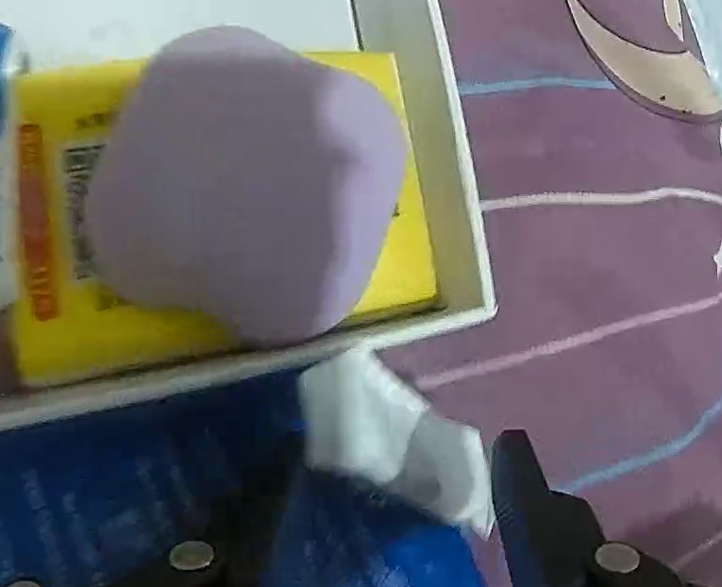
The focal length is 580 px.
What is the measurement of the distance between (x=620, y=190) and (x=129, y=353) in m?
0.16

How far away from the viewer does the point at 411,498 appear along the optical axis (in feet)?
0.39

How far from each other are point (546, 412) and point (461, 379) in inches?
1.10

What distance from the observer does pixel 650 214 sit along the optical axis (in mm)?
184

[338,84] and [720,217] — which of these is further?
[720,217]

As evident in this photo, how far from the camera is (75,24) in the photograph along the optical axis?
129 millimetres

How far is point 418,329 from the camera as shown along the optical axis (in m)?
0.12

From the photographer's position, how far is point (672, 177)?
0.19 meters

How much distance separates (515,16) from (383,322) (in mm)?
115

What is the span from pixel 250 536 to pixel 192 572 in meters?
0.01

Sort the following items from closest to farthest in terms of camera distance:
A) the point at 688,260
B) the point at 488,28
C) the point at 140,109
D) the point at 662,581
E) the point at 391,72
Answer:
the point at 662,581
the point at 140,109
the point at 391,72
the point at 488,28
the point at 688,260

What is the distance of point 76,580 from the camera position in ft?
0.30

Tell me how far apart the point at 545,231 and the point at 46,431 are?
143mm

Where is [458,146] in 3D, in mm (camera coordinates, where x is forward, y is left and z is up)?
(130, -22, 34)

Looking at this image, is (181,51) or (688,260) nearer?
(181,51)

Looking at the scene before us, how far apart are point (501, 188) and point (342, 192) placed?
6.8 centimetres

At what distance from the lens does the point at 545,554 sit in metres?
0.07

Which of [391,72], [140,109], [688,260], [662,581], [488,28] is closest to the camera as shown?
[662,581]

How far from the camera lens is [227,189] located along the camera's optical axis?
110 millimetres

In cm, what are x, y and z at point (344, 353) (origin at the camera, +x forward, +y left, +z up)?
(11.8, 0.3, -1.2)

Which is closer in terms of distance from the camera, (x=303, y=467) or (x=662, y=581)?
(x=662, y=581)

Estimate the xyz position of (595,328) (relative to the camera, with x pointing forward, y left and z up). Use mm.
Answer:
(167, -71, -11)

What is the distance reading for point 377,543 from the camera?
0.392ft
